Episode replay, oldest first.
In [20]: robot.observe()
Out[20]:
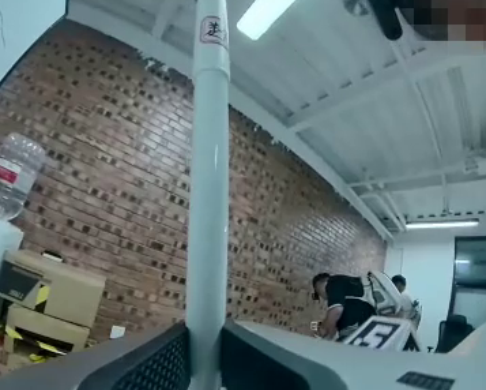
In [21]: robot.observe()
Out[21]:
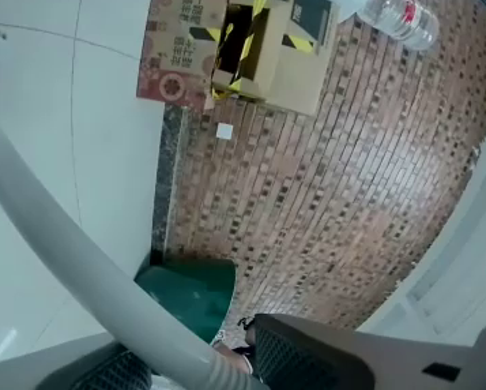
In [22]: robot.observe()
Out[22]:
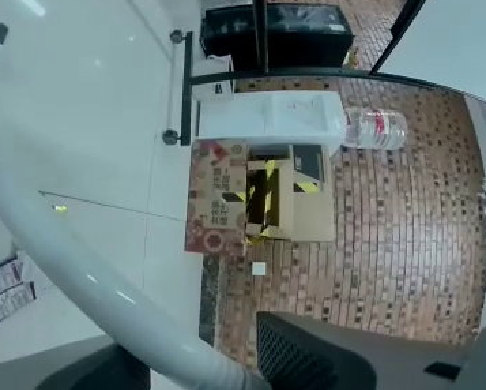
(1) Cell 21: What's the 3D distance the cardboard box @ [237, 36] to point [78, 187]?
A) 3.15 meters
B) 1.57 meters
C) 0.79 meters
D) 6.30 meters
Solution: C
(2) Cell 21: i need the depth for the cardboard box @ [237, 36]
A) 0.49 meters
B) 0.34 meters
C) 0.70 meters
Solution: C
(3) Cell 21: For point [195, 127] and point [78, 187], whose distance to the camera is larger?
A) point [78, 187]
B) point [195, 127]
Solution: B
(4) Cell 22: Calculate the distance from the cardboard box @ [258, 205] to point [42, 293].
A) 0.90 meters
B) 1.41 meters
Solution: A
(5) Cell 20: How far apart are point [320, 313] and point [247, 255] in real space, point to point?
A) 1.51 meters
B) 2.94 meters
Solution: A
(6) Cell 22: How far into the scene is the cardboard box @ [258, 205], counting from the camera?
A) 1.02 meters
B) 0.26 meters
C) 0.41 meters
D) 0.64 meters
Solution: A
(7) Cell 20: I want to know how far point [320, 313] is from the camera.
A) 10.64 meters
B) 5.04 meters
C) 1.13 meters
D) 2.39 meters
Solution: D
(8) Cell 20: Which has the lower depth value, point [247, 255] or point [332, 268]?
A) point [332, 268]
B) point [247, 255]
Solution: B
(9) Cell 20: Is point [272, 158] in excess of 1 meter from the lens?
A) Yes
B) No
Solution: A
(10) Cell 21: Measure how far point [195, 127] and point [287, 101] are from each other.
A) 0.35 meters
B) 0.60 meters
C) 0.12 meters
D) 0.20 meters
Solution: B
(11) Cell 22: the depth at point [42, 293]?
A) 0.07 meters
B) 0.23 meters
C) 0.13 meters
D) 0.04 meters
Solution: B
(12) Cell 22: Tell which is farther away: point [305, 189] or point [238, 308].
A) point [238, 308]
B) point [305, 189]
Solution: A
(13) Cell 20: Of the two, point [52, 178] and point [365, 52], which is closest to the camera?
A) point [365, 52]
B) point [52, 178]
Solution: B
